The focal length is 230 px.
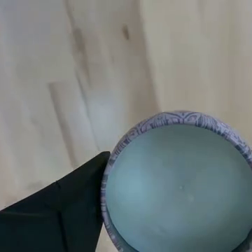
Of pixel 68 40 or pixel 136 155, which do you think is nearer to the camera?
pixel 136 155

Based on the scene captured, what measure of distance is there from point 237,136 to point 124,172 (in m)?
0.04

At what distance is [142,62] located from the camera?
0.34 metres

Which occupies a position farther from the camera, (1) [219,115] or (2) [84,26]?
(2) [84,26]

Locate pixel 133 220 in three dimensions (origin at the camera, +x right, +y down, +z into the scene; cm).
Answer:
(0.3, 3.5, 8.5)

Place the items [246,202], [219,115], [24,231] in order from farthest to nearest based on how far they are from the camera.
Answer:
[219,115]
[246,202]
[24,231]

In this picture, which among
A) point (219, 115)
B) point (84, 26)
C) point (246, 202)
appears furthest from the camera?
point (84, 26)

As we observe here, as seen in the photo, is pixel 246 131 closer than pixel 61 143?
Yes

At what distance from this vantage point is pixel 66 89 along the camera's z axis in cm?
34.6

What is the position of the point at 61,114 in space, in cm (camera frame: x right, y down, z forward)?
(-9.1, -1.7, 34.9)

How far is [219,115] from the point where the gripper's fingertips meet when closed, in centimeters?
10.3

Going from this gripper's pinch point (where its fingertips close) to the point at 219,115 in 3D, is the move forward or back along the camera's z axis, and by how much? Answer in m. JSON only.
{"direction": "forward", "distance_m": 0.083}

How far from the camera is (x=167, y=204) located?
0.08m

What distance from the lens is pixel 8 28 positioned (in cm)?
34.4

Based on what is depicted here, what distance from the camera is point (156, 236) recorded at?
8.5 cm

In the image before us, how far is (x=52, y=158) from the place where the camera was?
35.6cm

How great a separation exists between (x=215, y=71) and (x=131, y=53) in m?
0.17

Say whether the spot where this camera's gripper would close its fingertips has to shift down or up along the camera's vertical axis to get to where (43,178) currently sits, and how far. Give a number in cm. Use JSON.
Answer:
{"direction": "down", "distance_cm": 6.0}

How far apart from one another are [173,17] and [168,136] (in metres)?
0.15

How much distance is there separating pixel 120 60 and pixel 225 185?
289 mm

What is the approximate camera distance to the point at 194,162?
7.9 cm

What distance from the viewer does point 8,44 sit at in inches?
13.60

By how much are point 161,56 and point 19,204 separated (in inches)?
6.24

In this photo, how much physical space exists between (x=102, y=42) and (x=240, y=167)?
0.999ft

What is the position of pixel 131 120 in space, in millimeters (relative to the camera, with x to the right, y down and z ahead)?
(10, -9, 344)

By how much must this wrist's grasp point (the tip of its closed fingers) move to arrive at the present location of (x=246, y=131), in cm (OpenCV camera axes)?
(8.0, -1.4, 8.4)

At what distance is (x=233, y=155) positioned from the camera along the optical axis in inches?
2.91
